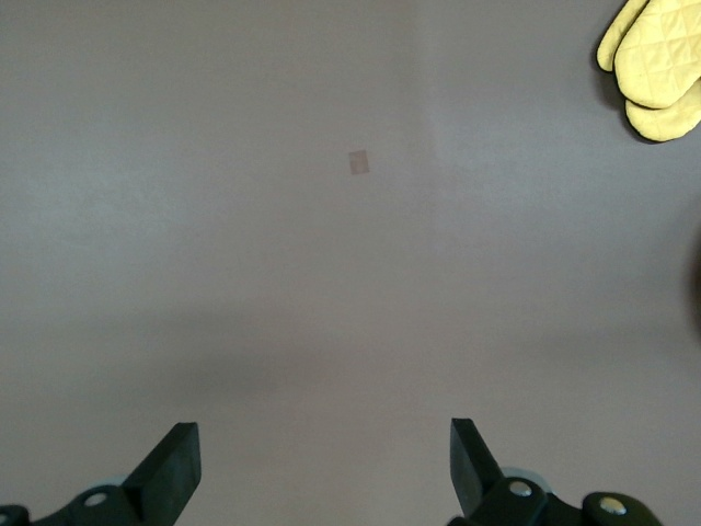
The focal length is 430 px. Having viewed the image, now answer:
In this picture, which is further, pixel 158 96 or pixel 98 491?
pixel 158 96

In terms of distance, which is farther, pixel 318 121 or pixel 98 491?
pixel 318 121

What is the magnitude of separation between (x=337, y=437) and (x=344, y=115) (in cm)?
43.3

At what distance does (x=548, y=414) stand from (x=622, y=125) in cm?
39.8

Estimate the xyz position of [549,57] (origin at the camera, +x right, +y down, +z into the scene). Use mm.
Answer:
(250, -269, 538)

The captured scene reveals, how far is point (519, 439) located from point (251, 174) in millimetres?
513

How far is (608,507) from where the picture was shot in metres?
0.09

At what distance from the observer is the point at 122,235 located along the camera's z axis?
1.841 feet

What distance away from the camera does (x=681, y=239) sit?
560 millimetres

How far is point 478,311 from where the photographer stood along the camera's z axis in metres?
0.57

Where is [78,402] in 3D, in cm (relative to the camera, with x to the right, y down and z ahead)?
(-38.2, 18.7, 58.3)

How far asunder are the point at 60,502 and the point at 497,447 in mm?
620

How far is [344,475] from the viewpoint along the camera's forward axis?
0.59 metres

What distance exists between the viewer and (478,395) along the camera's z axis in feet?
1.90

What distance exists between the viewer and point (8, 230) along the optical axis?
56.1 cm

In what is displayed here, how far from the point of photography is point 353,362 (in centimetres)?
57.5

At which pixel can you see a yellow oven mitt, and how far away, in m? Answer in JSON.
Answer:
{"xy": [657, 66], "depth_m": 0.509}
